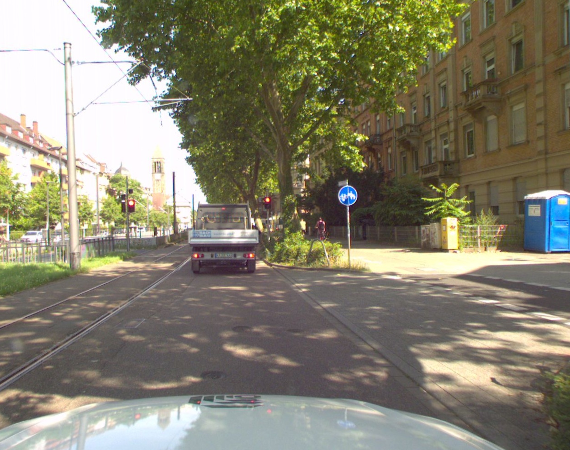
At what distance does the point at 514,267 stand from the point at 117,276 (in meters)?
11.9

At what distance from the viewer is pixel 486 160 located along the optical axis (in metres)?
27.5

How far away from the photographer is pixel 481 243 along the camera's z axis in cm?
1876

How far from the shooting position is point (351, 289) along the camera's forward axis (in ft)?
33.7

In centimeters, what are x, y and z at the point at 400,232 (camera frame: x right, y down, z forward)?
(662, 45, 2787)

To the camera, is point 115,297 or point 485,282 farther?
point 485,282

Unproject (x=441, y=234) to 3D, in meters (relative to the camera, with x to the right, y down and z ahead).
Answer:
(6.03, 0.40, 18.87)

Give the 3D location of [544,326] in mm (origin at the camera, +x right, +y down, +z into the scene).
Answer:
(3423, 1354, 6602)

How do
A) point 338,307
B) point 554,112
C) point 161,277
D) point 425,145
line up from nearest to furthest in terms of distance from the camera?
point 338,307 < point 161,277 < point 554,112 < point 425,145

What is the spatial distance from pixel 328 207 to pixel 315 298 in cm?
2825

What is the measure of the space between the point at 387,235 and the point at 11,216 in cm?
3794

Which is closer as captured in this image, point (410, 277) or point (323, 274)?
point (410, 277)

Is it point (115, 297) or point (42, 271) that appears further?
point (42, 271)

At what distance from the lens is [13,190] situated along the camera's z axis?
41.5 m

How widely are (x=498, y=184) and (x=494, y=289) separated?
61.7 ft

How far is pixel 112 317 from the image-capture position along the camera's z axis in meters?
7.14

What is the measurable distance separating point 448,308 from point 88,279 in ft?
32.0

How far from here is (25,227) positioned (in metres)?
54.7

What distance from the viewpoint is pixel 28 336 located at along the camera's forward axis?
5.75 metres

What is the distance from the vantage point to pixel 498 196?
2679 cm

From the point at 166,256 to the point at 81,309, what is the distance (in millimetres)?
14987

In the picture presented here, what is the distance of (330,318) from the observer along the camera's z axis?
745cm

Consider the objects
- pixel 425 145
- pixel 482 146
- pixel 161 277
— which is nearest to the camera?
pixel 161 277
